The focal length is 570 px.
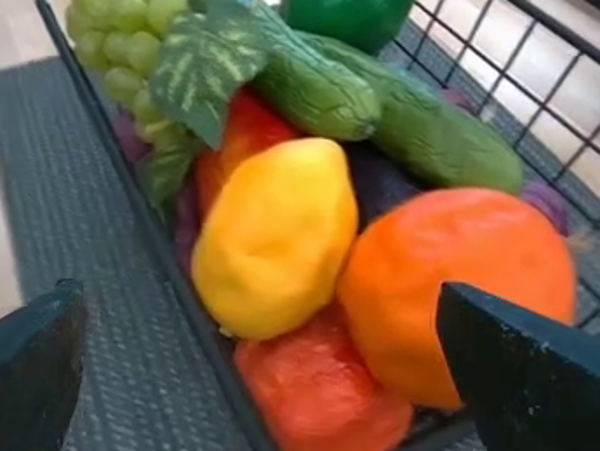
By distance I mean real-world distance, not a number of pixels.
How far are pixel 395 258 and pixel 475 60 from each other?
0.343 meters

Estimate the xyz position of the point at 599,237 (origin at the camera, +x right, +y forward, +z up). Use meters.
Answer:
(0.180, 0.372, -0.007)

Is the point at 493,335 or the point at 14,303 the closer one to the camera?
the point at 493,335

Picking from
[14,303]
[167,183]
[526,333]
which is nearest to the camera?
[526,333]

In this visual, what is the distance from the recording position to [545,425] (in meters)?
0.085

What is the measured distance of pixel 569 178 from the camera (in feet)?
1.319

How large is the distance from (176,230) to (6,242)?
13.9cm

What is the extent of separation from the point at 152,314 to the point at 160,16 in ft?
0.511

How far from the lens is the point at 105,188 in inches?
13.86

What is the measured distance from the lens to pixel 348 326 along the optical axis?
0.665 ft

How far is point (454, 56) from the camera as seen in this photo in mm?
476

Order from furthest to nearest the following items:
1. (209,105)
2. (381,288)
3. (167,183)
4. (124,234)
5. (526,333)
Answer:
(124,234), (167,183), (209,105), (381,288), (526,333)

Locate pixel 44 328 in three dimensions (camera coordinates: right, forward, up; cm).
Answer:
(-3.8, 7.9, -1.5)

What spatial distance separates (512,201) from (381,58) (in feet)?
0.962

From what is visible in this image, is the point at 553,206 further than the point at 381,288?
Yes

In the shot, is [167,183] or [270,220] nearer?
[270,220]

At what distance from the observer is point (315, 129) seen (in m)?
0.244

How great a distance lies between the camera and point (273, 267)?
19.1 centimetres

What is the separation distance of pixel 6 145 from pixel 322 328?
0.275 m

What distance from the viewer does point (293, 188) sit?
0.639 feet

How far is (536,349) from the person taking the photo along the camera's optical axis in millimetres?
85

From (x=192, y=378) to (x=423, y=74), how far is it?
0.980 ft

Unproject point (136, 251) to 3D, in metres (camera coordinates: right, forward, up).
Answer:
(-0.098, 0.326, -0.016)
